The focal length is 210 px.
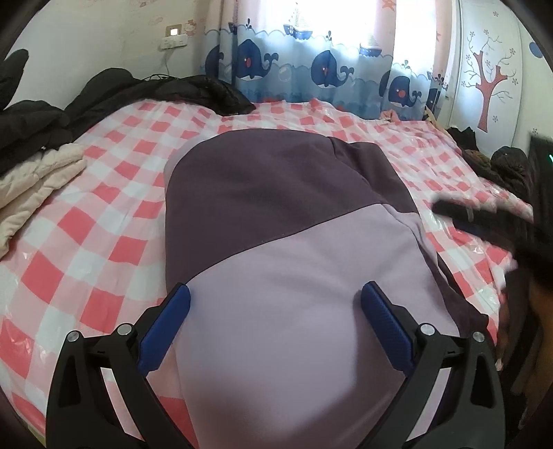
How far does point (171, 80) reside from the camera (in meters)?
0.655

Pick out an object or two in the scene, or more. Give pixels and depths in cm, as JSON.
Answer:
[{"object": "bed", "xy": [103, 221], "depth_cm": 27.9}, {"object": "folded garment", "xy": [293, 242], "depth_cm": 12.9}, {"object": "whale-print curtain", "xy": [328, 69], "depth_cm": 89.3}]

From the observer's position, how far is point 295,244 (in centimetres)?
12.8

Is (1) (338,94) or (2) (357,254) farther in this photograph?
(1) (338,94)

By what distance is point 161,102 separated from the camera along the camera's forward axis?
2.011 feet

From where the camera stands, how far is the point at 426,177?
1.822ft

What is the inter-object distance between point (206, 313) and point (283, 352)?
0.046 m

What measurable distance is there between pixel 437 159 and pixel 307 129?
0.638 metres

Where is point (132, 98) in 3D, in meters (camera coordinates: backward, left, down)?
(-0.529, 0.510, -0.453)

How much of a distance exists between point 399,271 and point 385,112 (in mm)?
1403

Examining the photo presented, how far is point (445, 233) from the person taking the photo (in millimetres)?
355

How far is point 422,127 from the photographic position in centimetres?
94.0

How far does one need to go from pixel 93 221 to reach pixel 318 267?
0.360 metres

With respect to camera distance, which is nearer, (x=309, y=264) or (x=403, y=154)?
(x=309, y=264)

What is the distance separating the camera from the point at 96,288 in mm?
198

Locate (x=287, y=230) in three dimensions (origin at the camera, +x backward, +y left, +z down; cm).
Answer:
(-13.5, -0.8, 0.3)

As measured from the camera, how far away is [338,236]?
0.133 metres

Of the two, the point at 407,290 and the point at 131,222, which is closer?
the point at 407,290
